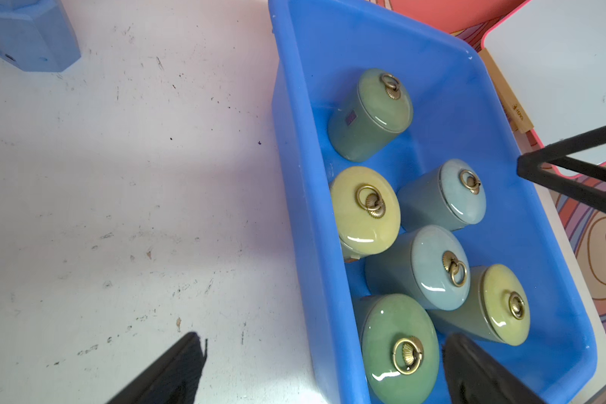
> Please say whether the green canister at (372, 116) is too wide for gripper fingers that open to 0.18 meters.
No.
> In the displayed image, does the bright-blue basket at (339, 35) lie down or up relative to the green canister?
Up.
